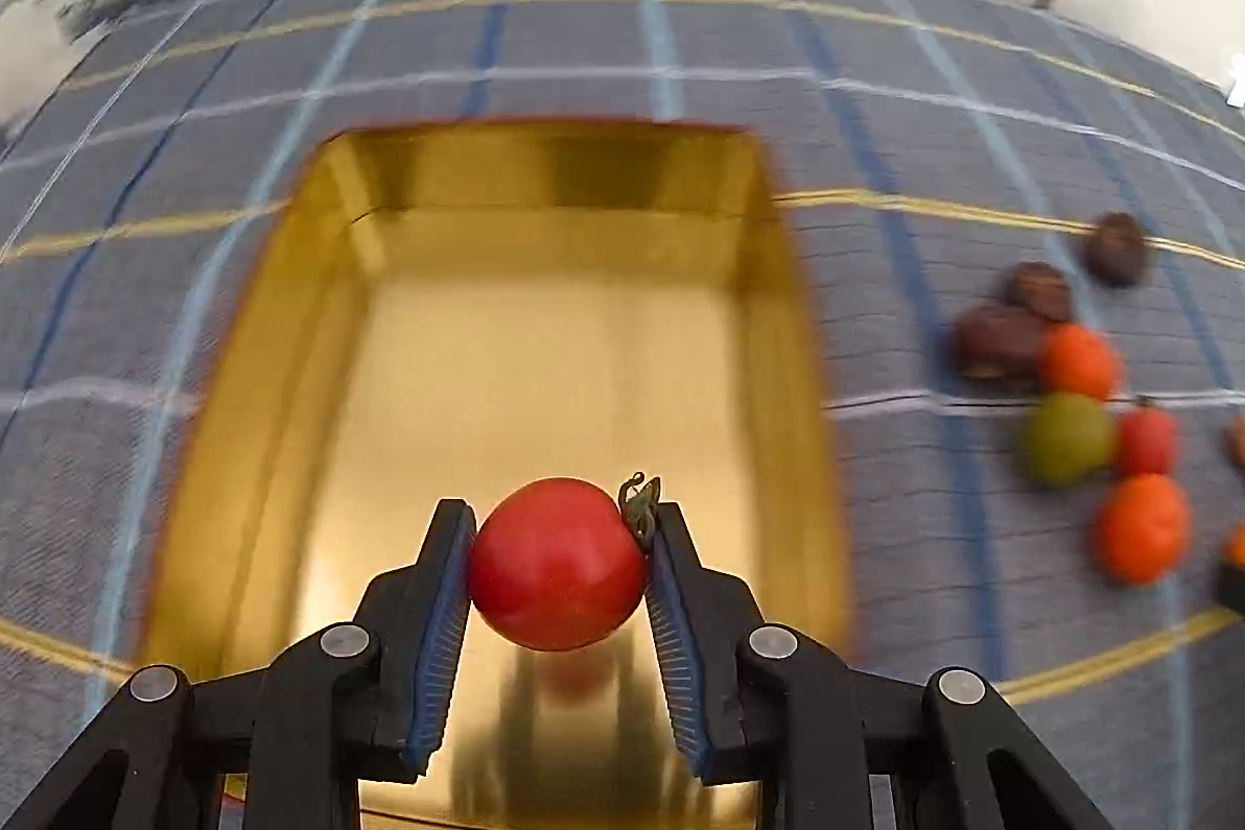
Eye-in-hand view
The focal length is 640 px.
If a push sent the green fruit @ x=1072, y=429 sliding toward the red tomato @ x=555, y=570, which direction would it head from the camera's viewpoint, left or right? left
When the red tomato @ x=555, y=570 and the green fruit @ x=1072, y=429 are slid together sideways, which edge of the green fruit @ x=1072, y=429 makes contact, left or right? left
